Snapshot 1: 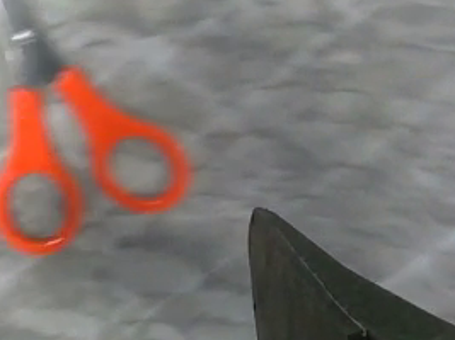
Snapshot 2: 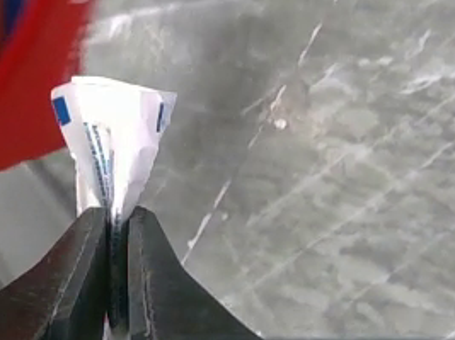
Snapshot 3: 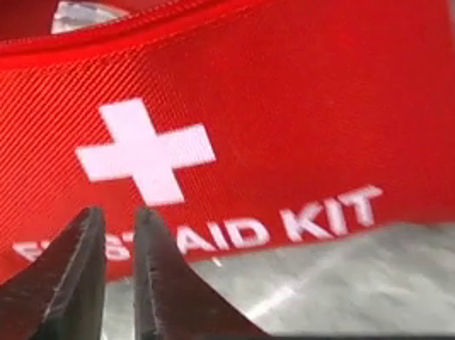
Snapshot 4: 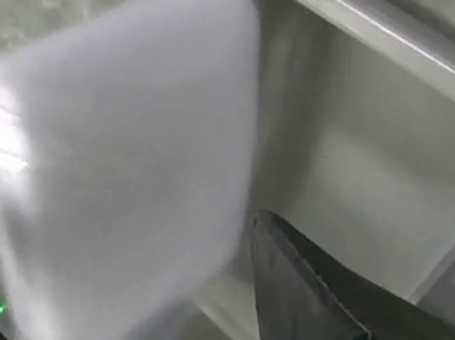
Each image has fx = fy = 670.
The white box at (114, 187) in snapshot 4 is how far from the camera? About 14.6 cm from the camera.
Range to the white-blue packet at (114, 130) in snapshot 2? Maybe 13.3 cm.
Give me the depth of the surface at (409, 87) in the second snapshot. The depth is 37.3 cm.
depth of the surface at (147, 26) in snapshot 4 Approximately 14.0 cm.
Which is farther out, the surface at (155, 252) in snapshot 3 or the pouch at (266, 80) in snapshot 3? The pouch at (266, 80) in snapshot 3 is further.
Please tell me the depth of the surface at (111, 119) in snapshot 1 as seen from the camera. Its depth is about 17.6 cm.
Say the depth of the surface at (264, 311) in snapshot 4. Roughly 13.7 cm.
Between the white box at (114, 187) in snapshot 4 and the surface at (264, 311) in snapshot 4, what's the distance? approx 4.1 cm
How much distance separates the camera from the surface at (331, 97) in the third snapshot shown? About 18.0 cm.
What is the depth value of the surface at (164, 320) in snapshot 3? It's roughly 8.5 cm from the lens.
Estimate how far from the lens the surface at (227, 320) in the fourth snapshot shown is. About 24.5 cm from the camera.
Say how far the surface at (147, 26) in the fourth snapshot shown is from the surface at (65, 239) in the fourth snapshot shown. About 4.9 cm apart.
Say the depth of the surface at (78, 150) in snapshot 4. 13.5 cm from the camera.
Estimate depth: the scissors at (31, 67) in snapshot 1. The depth is 16.7 cm.
